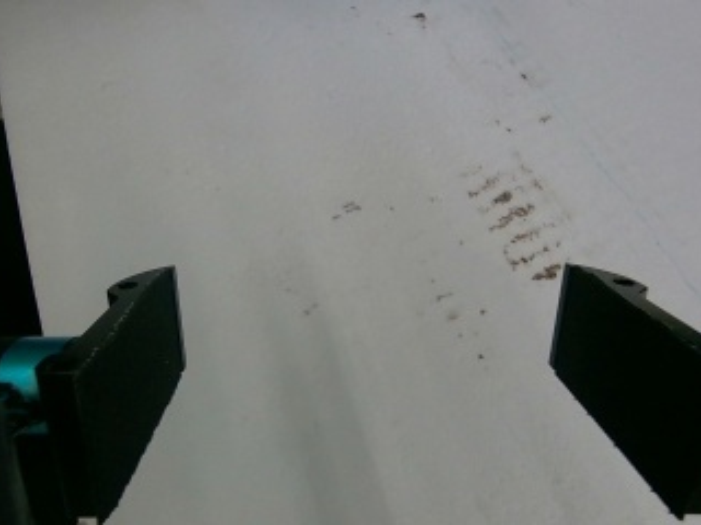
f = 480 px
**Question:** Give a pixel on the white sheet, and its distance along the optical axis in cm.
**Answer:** (314, 165), 26 centimetres

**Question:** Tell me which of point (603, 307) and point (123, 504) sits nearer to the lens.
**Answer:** point (603, 307)

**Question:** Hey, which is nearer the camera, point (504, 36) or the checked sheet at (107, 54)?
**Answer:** checked sheet not found

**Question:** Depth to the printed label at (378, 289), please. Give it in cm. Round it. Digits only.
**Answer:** not found

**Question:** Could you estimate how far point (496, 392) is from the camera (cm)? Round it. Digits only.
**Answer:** 22

